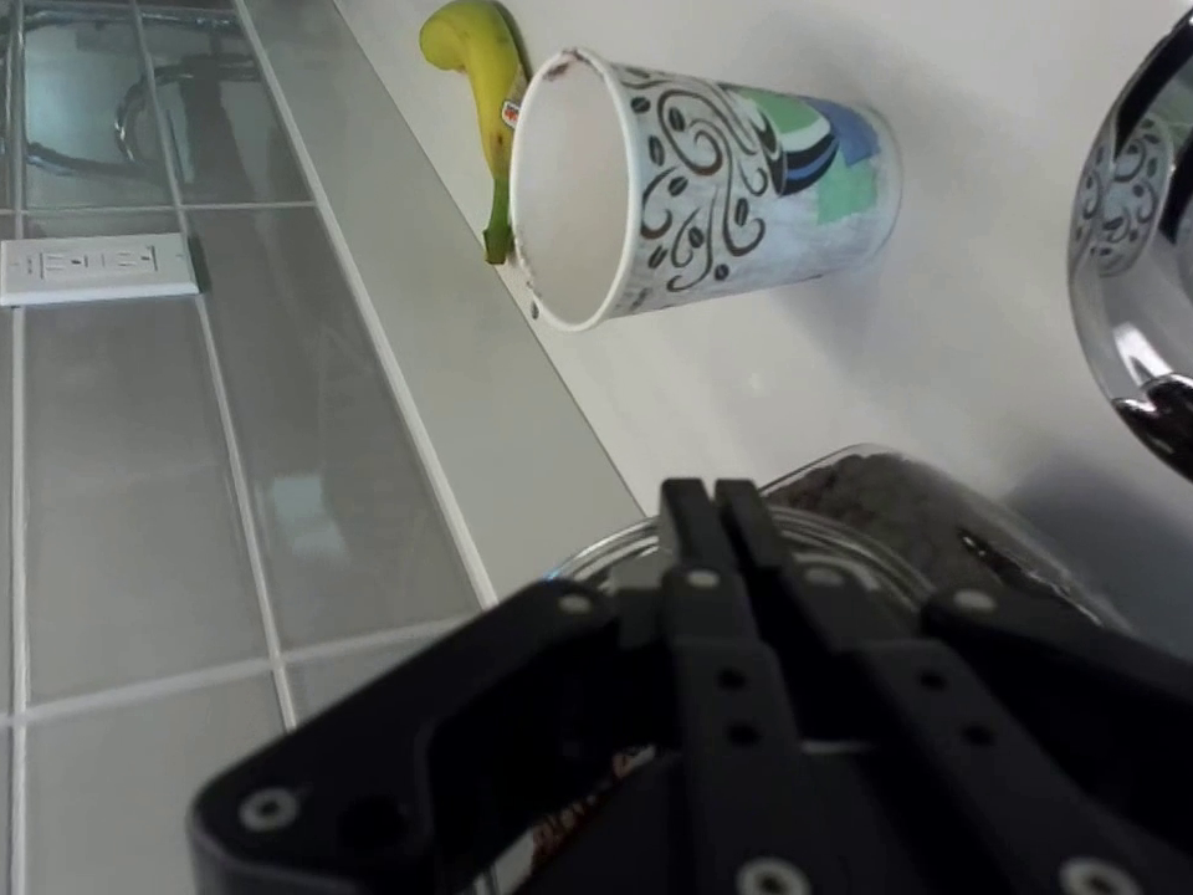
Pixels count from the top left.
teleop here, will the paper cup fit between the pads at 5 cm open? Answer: No.
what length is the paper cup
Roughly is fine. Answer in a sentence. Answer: End to end, the paper cup spans about 13 cm.
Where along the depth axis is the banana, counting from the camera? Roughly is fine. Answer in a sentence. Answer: The depth of the banana is 58 cm.
